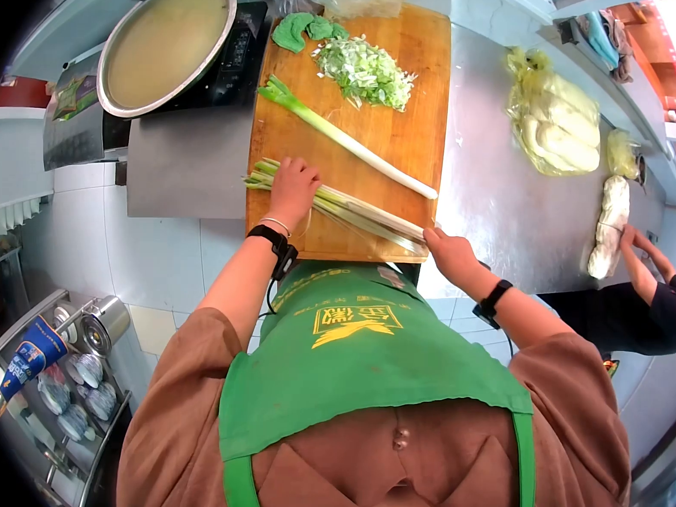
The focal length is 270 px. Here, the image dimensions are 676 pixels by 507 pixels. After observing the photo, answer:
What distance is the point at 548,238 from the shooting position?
0.678m

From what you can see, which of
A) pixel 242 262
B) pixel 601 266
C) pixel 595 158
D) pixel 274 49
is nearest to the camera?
pixel 242 262

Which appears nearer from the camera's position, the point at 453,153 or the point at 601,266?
the point at 453,153

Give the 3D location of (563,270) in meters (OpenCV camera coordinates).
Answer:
(0.851, 0.066, 0.734)

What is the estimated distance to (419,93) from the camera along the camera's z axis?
0.504m

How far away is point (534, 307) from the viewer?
328 millimetres

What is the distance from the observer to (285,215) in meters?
0.448

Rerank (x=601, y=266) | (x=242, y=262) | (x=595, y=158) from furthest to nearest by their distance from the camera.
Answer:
(x=601, y=266), (x=595, y=158), (x=242, y=262)

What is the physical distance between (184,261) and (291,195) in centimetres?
118.2

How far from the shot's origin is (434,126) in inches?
20.89

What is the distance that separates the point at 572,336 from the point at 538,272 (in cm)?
60.5

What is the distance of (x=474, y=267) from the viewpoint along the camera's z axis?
1.369 ft

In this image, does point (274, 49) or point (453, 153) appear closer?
point (274, 49)

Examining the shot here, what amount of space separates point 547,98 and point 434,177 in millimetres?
444

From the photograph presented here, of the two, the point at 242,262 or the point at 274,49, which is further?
the point at 274,49

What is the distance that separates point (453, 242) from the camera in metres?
0.450

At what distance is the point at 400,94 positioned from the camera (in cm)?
48.8

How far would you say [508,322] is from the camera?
354mm

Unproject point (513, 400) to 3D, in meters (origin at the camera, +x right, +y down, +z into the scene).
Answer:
(0.128, 0.111, 0.142)

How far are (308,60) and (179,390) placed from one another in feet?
2.026

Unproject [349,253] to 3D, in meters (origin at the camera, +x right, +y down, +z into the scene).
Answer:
(0.025, 0.001, 0.598)

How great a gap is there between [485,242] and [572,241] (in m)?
0.465

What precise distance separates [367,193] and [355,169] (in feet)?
0.197
